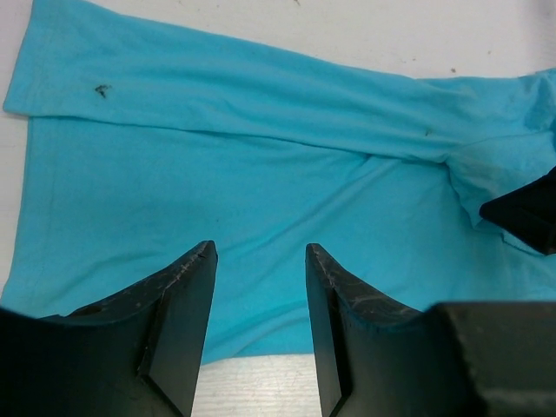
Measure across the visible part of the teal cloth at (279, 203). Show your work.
True size ≈ 28.9 cm
Edge pixels: (257, 353), (301, 55)
Size in the image = √((301 - 257)² + (353 - 55)²) = 301 px
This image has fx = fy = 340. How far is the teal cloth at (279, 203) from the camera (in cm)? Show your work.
Distance = focal length · true size / size in the image = 340 · 28.9 / 301 = 32.6 cm
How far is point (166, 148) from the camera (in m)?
0.295
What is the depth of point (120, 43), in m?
0.303
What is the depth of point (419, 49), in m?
0.406
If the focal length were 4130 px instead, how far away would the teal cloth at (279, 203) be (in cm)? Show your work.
Distance = focal length · true size / size in the image = 4130 · 28.9 / 301 = 396.5 cm
